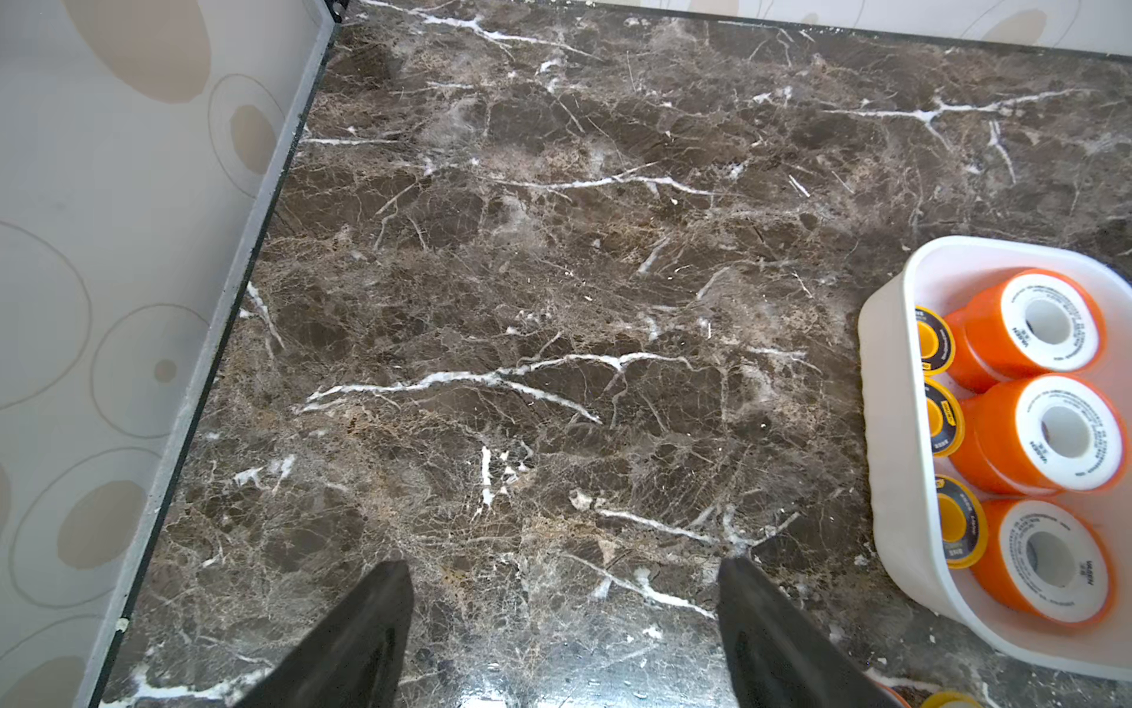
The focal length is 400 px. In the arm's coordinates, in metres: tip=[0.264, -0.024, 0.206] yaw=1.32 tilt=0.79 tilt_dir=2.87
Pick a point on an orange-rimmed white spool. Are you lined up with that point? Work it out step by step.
Orange-rimmed white spool: at (1027, 579)
Spot straight below the gripper: (557, 522)
Offset right in the picture ≈ 0.303 m
Offset up in the picture ≈ -0.033 m
Picture right, in the arm's axes = (cos(yaw), sin(yaw)) = (cos(1.32), sin(1.32)) = (0.248, 0.969)
Picture up, in the arm's axes = (-sin(yaw), cos(yaw)) = (-0.969, 0.248)
Move = offset right · picture right + offset up · picture up = 0.303 · (0.248, 0.969) + (-0.033) · (-0.969, 0.248) = (0.107, 0.285) m
New position = tip + move = (0.264, -0.024) + (0.107, 0.285) = (0.371, 0.261) m
Distance to move = √(0.107² + 0.285²) = 0.304 m
Lined up (within 0.02 m)? 0.304 ≥ 0.02, so no
